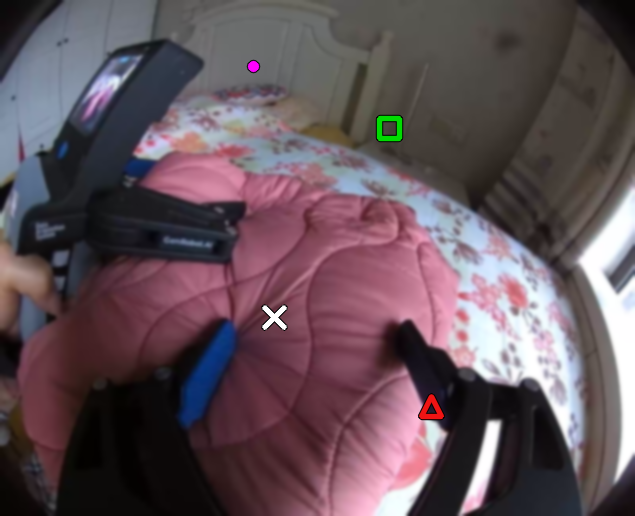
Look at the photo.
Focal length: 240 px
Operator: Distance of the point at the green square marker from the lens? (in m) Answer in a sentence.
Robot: The range from the camera to the point at the green square marker is 1.064 meters.
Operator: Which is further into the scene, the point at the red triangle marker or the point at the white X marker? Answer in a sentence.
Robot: Of the point at the red triangle marker and the point at the white X marker, the more distant from the viewpoint is the point at the white X marker.
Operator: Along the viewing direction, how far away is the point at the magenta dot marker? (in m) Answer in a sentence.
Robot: The distance from the camera to the point at the magenta dot marker comes out to 1.052 meters.
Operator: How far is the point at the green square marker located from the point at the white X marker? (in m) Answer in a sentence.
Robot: The point at the white X marker lies at a distance from the point at the green square marker of about 1.235 meters.
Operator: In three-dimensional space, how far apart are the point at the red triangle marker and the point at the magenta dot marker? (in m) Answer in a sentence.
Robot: A string stretched from the point at the red triangle marker to the point at the magenta dot marker would measure 1.606 meters.
